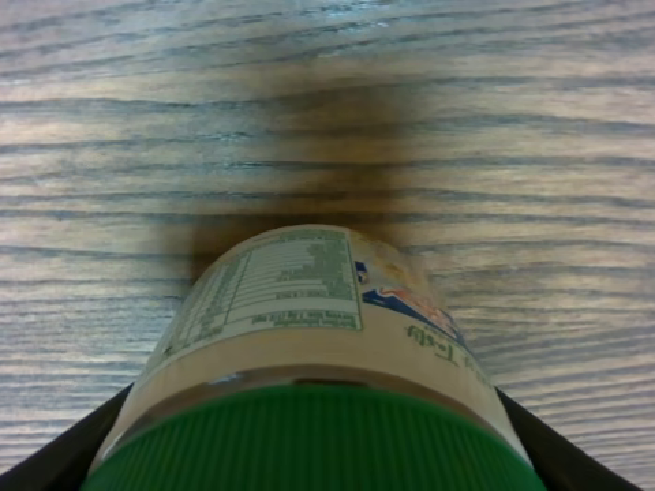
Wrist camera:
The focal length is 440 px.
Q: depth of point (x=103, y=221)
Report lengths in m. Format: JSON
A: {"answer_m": 0.106}
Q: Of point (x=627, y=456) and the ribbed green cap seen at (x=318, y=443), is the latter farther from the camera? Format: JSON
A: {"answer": false}
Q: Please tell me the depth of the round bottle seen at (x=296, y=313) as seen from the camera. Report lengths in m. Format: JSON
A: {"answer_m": 0.071}
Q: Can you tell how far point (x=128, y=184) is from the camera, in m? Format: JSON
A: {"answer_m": 0.103}
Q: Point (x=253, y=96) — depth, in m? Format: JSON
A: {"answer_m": 0.097}
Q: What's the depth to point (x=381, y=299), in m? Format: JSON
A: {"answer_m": 0.078}
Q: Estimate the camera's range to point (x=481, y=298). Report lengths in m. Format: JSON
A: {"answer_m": 0.116}
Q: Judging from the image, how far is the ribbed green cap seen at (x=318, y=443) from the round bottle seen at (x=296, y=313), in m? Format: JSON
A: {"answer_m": 0.024}
